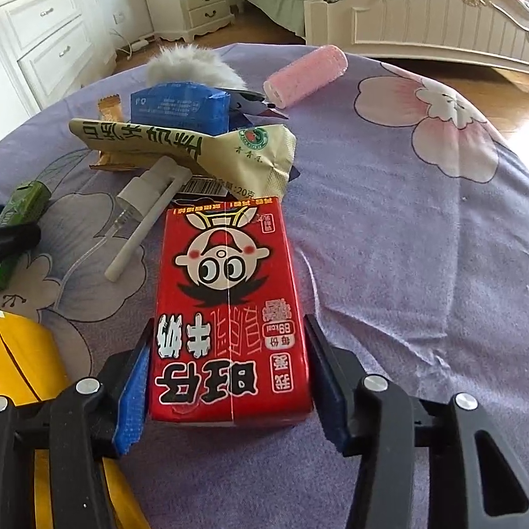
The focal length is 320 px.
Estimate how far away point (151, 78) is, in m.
0.194
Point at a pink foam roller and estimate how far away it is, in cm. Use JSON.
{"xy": [306, 73], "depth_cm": 21.5}
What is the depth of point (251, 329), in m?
0.096
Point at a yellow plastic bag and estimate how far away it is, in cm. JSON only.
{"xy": [0, 356], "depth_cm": 9.3}
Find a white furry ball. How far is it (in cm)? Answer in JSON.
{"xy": [187, 66], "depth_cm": 18.2}
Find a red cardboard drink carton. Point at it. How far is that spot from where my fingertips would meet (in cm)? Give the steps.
Where the fingertips would meet: pixel (233, 334), depth ~ 12.9 cm
Red cardboard drink carton: pixel (228, 309), depth ~ 10.1 cm
Ahead = object depth - fingertip depth = 10.1 - 12.9 = -2.8 cm
Right of the fingertips ~ -0.2 cm
Down from the fingertips ~ -1.6 cm
Total distance = sqrt(ahead**2 + right**2 + down**2) = sqrt((-2.8)**2 + (-0.2)**2 + (-1.6)**2) = 3.2 cm
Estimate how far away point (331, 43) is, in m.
1.139
